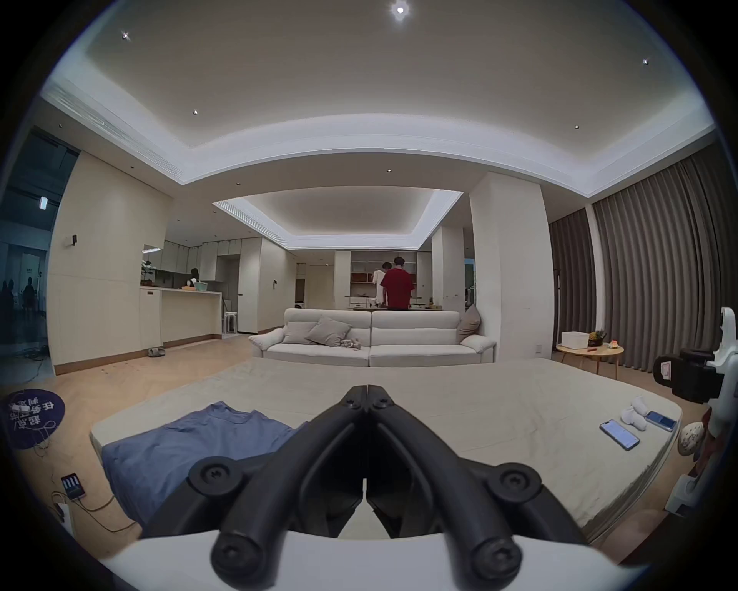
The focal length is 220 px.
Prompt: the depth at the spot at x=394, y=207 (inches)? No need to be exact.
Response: 155

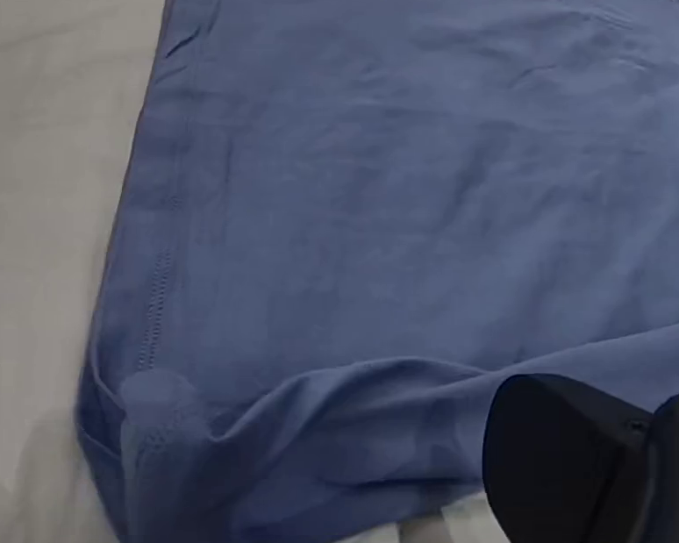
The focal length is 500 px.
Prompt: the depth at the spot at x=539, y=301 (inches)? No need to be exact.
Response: 7

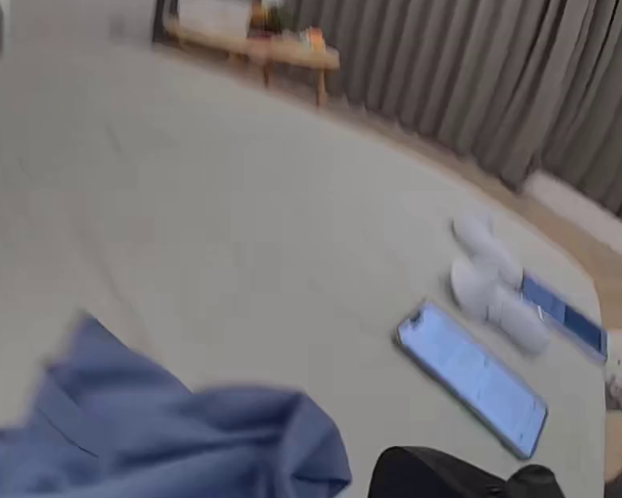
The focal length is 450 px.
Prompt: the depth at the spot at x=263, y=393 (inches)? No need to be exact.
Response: 11

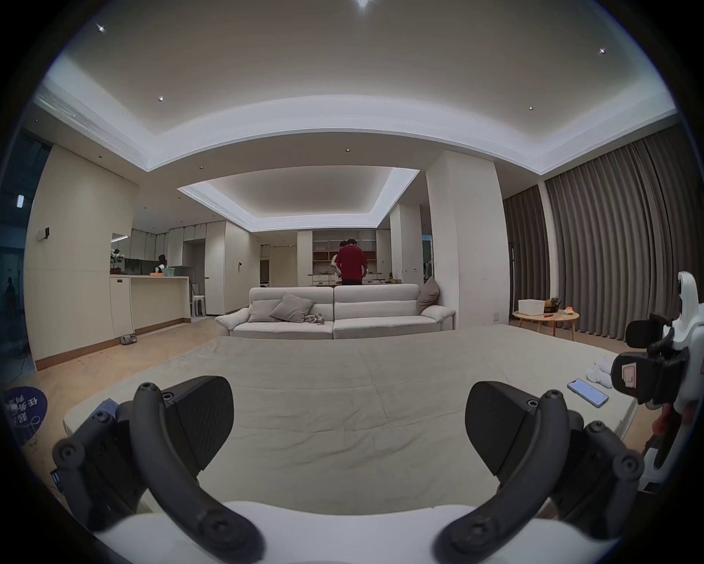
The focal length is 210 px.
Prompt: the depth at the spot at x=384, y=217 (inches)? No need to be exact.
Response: 198

